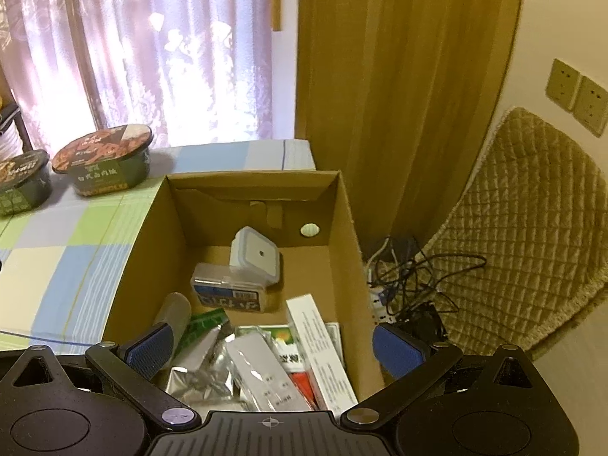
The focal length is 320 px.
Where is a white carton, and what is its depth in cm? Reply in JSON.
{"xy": [330, 384], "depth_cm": 25.0}
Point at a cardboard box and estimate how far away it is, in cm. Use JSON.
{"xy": [194, 219], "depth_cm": 40.9}
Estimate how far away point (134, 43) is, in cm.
110.3
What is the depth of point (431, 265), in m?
0.767
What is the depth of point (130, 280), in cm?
27.1
